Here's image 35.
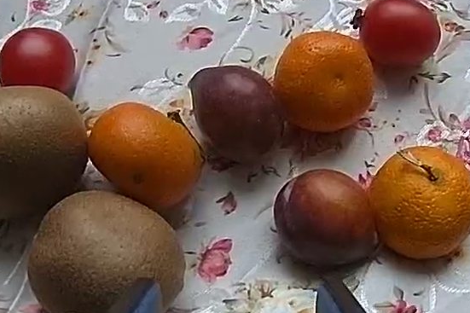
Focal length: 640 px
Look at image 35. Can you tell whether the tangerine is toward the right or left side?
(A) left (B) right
A
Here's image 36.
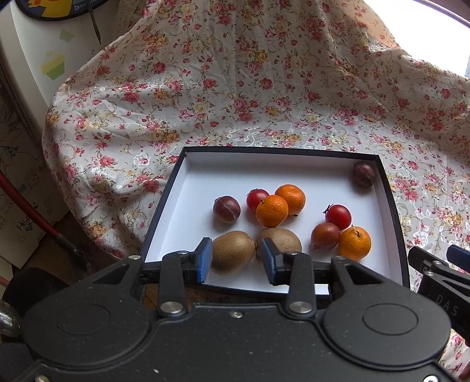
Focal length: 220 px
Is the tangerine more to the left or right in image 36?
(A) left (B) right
B
